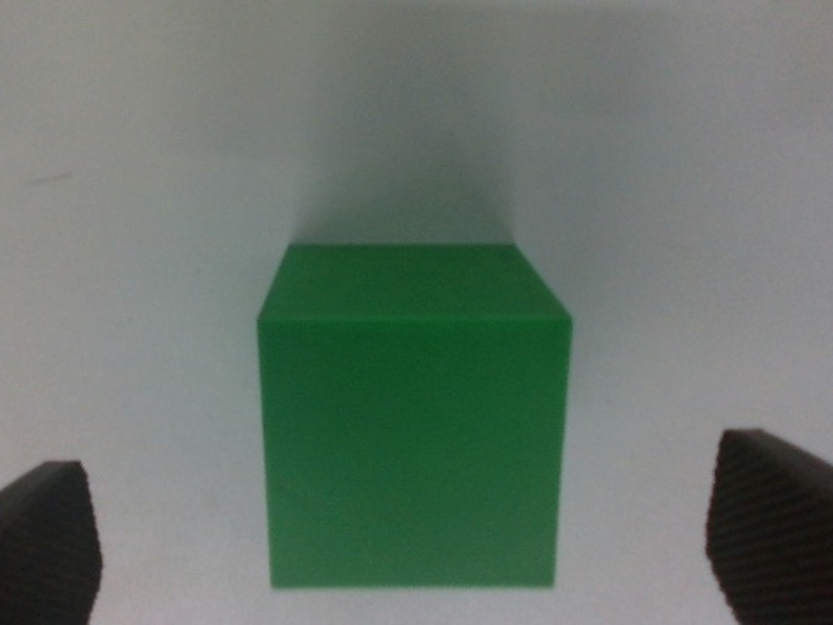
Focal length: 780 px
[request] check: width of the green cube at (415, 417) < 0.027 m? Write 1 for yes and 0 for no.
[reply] 0
